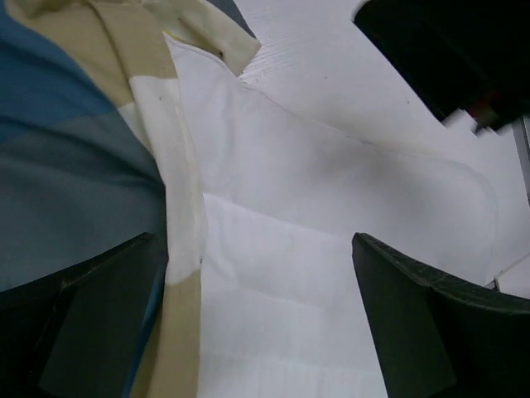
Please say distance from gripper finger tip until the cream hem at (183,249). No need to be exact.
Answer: 7 inches.
